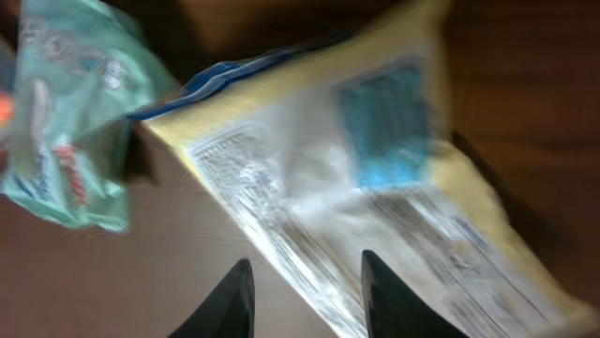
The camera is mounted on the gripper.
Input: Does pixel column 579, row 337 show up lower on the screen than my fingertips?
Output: Yes
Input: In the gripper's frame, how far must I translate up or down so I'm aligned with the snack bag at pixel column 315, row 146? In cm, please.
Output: Up by 2.2 cm
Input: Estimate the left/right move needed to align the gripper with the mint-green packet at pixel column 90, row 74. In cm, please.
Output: Left by 8.6 cm
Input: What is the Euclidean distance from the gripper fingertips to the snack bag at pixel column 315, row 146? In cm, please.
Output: 6.4 cm
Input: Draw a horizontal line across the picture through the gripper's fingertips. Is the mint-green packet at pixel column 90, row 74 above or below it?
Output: Above
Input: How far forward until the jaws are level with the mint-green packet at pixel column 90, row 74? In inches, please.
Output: 2.2 in
